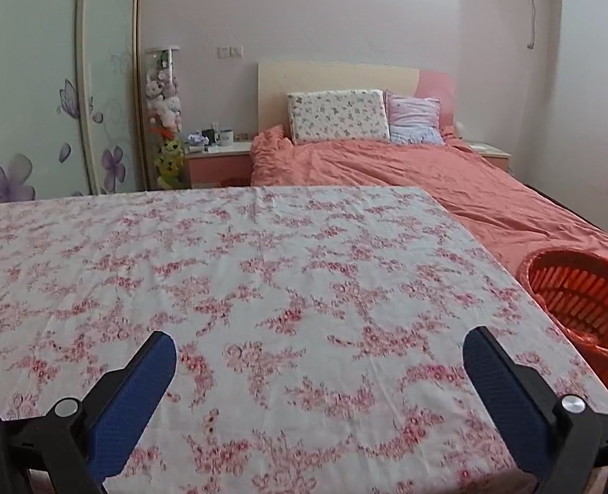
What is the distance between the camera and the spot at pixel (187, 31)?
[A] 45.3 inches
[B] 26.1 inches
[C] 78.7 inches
C
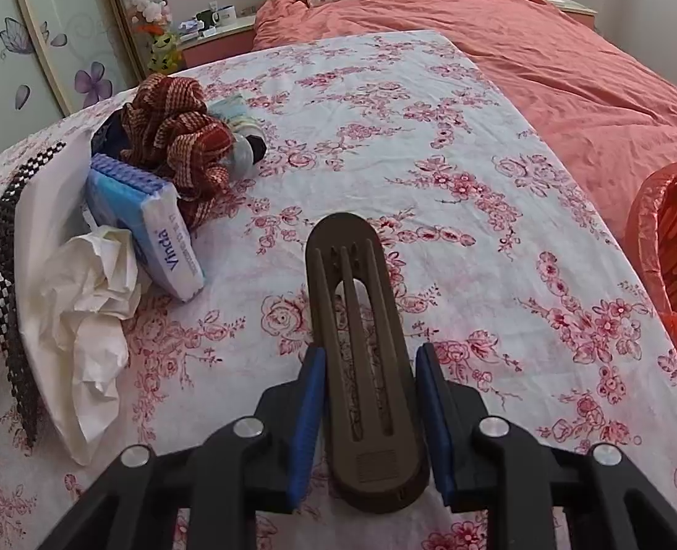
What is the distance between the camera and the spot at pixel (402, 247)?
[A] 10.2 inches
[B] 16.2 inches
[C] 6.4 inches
C
